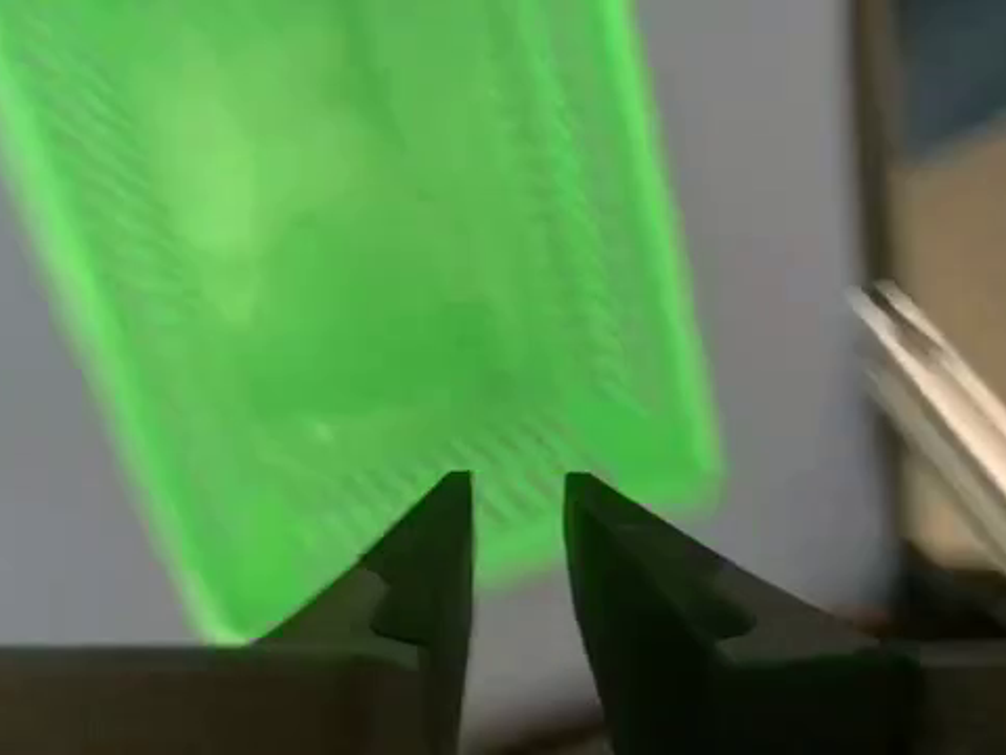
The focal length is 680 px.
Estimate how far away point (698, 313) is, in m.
0.19
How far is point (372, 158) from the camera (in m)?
0.16
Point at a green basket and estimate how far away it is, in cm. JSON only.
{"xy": [336, 181], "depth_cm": 16.2}
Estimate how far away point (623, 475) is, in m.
0.19
